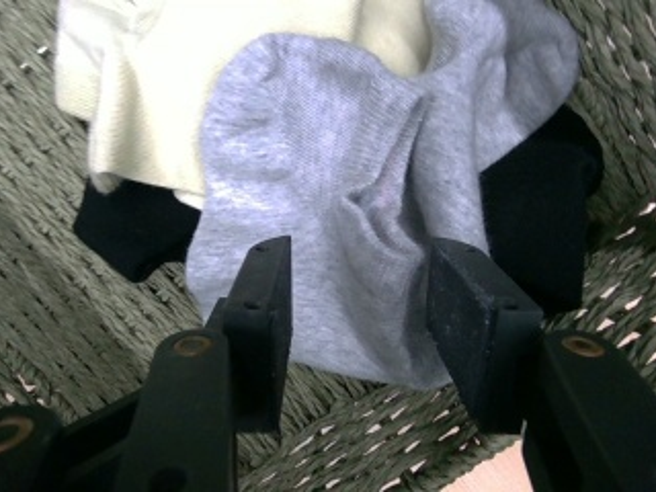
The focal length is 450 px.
the cream sock at 167,93-pixel 331,462 closer to camera:
the cream sock at 167,93
depth reading for the black sock at 536,203:
0.137 m
Euclidean the black sock at 536,203–the cream sock at 167,93:
0.121 m
